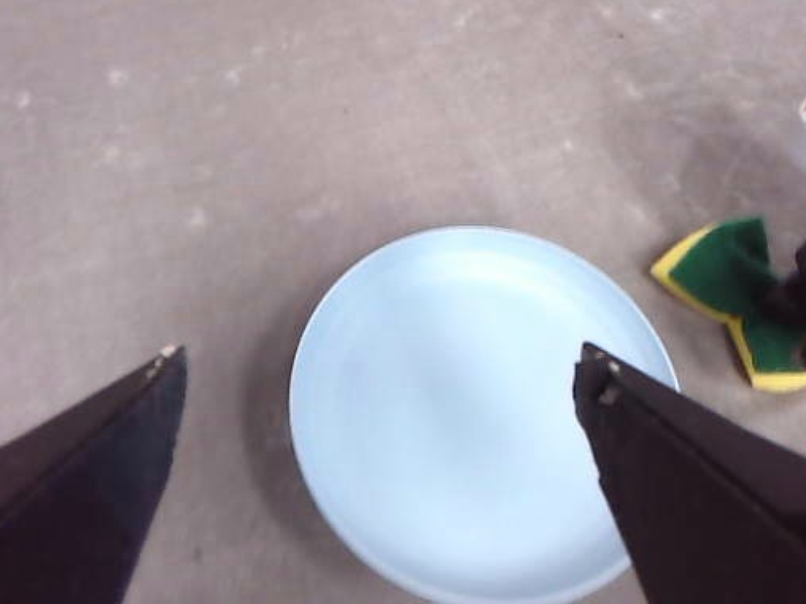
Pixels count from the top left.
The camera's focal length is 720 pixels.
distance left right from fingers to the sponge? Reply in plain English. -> For the fingers to line up with the sponge, the hand should shift 18.9cm to the right.
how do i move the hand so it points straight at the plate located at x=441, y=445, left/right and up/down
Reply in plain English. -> Aiming the tool tip at the plate without moving forward requires 3.0cm to the right and 17.0cm down.
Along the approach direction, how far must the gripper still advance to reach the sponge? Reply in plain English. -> The forward distance from the fingertips along the gripper's axis to the sponge is 27.1cm.
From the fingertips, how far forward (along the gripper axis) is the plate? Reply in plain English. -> Depth-wise, along the approach, the plate lies in front of the fingers by 20.8cm.
